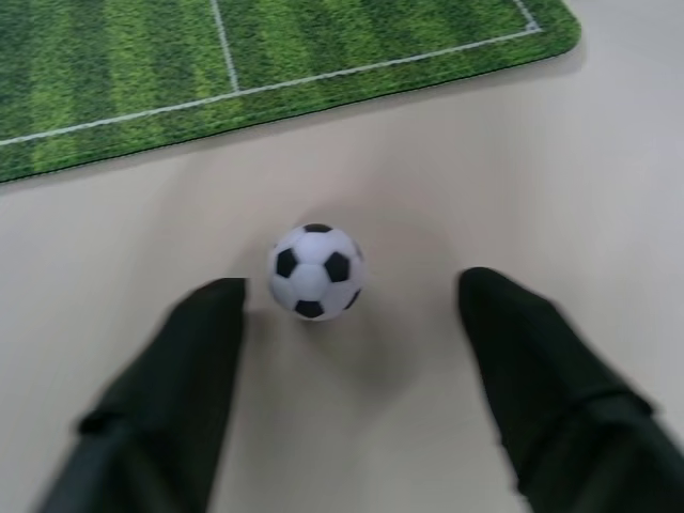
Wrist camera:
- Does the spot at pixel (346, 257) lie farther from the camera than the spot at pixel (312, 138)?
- nope
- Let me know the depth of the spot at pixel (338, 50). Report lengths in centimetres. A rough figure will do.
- The estimated depth of the spot at pixel (338, 50) from the camera is 15 cm.
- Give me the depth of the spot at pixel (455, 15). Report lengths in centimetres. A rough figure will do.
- By my estimate, the spot at pixel (455, 15) is 16 cm from the camera.
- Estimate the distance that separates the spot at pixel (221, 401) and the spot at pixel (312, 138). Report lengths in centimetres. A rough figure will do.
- The spot at pixel (221, 401) and the spot at pixel (312, 138) are 9 cm apart.
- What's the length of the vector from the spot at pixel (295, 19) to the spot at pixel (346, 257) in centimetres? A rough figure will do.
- The spot at pixel (295, 19) and the spot at pixel (346, 257) sit about 11 cm from each other.
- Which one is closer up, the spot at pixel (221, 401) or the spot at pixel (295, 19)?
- When the spot at pixel (221, 401) and the spot at pixel (295, 19) are compared by distance to the camera, the closer is the spot at pixel (221, 401).
